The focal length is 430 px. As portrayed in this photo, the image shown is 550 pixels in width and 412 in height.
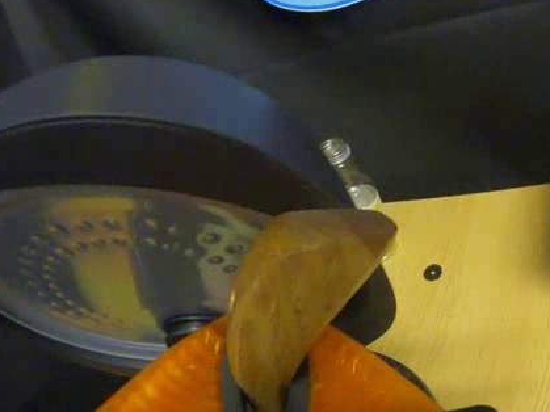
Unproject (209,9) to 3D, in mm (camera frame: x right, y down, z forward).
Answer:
(-99, -331, 565)

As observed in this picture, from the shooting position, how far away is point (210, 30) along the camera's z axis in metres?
0.586

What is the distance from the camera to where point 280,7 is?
52.7cm

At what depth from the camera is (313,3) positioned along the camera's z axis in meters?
0.505

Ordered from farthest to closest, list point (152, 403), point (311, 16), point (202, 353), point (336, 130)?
1. point (336, 130)
2. point (311, 16)
3. point (202, 353)
4. point (152, 403)

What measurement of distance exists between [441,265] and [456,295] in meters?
0.060

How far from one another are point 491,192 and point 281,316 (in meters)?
0.580

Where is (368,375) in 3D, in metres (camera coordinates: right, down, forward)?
(0.025, 0.053, 0.103)

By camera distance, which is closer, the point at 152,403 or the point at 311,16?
the point at 152,403

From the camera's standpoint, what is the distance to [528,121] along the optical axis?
0.529m

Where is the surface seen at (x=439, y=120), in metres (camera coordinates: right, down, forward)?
(0.243, -0.135, 0.576)

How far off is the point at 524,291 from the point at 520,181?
0.260 metres

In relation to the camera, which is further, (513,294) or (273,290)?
(513,294)

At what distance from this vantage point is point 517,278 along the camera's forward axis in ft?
1.442

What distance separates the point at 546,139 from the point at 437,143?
177 millimetres

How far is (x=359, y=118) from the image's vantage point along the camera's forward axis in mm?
615

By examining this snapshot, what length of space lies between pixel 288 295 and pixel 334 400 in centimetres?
3.3

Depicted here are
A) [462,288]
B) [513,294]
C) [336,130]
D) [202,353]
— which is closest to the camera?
[202,353]

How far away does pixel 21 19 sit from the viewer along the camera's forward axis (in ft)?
2.296

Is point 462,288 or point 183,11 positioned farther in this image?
point 183,11

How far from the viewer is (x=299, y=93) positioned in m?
0.615

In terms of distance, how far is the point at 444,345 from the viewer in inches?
16.52

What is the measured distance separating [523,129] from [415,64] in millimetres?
201
